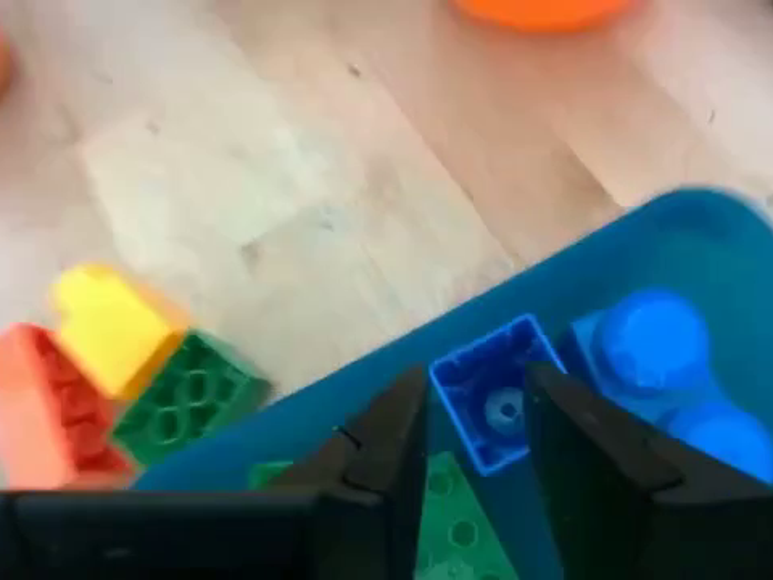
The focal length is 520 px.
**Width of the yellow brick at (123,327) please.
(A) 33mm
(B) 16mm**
(A) 33mm

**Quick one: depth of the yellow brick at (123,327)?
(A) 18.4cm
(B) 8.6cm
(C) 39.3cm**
(A) 18.4cm

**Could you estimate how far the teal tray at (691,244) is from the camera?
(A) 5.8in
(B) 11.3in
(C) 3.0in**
(A) 5.8in

